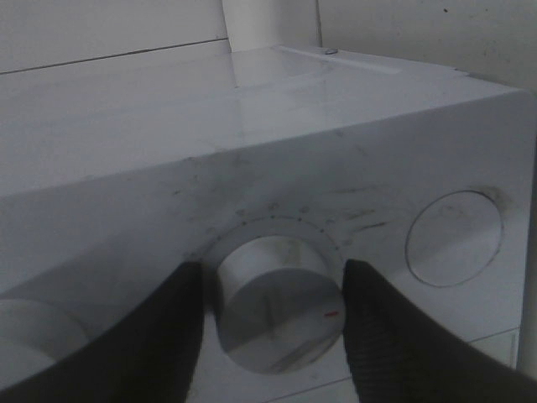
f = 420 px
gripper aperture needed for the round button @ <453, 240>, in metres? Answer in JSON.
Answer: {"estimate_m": 0.035}
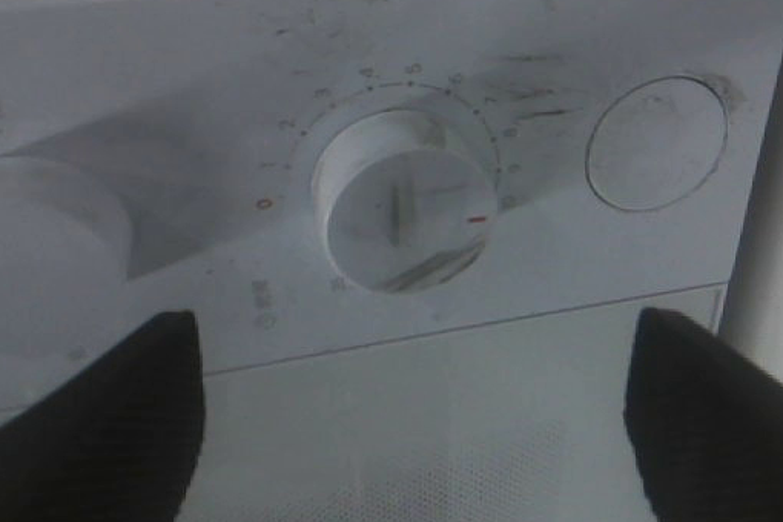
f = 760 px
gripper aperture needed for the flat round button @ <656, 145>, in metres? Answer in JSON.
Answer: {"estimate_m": 0.035}
